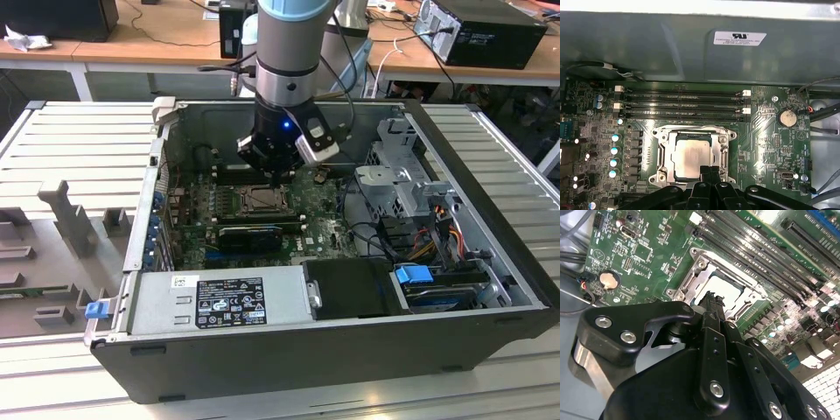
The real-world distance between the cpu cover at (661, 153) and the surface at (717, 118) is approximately eight centimetres.
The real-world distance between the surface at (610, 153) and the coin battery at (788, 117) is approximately twenty-two centimetres.
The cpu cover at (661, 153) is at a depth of twenty centimetres.
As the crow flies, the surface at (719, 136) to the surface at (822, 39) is fourteen centimetres.
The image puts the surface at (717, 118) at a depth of twenty-one centimetres.
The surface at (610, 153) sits twenty-one centimetres from the camera.
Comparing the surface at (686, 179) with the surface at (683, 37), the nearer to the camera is the surface at (683, 37).
